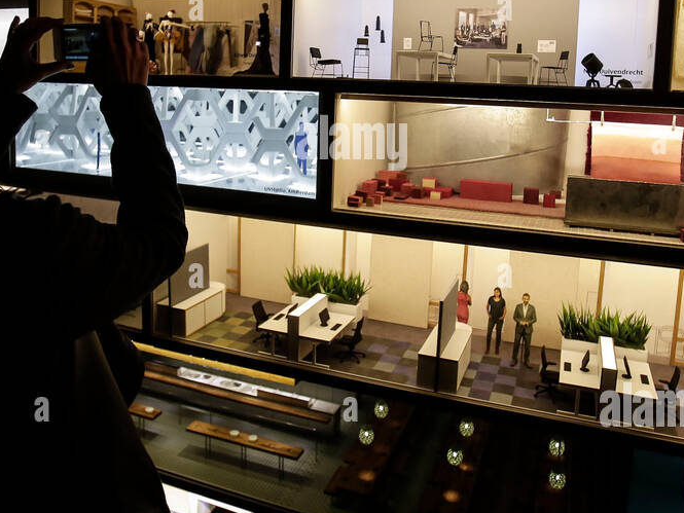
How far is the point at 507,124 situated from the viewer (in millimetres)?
2617

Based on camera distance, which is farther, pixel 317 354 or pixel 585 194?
pixel 317 354

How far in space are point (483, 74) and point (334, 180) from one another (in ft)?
2.48

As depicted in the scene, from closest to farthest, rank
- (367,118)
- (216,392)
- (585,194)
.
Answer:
(585,194) < (367,118) < (216,392)

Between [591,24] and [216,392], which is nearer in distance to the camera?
[591,24]

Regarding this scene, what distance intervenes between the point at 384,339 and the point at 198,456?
110cm

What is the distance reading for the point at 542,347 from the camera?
269 cm

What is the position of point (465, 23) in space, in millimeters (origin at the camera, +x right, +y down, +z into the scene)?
(518, -982, 2423)

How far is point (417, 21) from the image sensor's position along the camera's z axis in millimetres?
2482

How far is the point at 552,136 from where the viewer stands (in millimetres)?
2577

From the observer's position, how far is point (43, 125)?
120 inches

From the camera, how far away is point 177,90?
9.05 feet

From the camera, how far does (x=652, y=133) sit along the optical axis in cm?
221

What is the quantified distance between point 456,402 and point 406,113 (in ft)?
4.26

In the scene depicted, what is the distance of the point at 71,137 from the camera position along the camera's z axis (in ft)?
9.83

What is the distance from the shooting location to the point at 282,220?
8.09 ft

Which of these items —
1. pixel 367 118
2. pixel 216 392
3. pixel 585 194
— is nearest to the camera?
pixel 585 194

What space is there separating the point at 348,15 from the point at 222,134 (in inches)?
30.3

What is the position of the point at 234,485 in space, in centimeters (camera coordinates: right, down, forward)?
(-49, 103, 289)

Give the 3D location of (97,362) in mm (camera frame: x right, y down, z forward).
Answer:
(-509, 215, 1292)

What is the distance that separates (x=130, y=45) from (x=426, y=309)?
1.92 metres

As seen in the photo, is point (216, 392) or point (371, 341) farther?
point (216, 392)

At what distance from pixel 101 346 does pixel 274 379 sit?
202 cm
